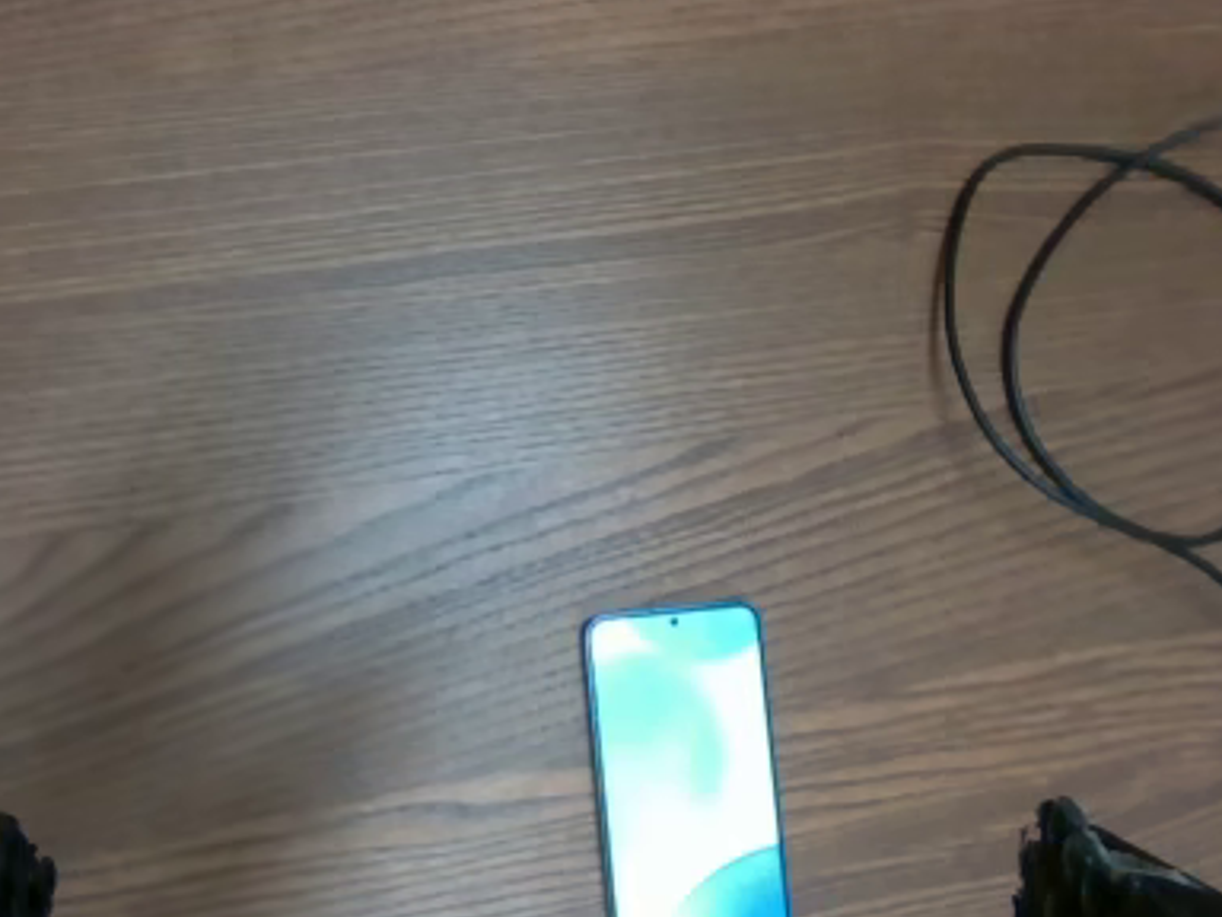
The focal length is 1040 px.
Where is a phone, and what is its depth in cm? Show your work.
Position in the image: (676, 657)
Edge pixels: (599, 813), (773, 797)
Span in pixels = sqrt((773 - 599)^2 + (813 - 797)^2) = 175 px
Physical span: about 7.3 cm
Distance from the camera = focal length * physical span / span in pixels = 1040 * 7.3 / 175 = 43.4 cm
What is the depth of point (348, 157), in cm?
42.3
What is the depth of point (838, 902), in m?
0.439
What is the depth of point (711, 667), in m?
0.426
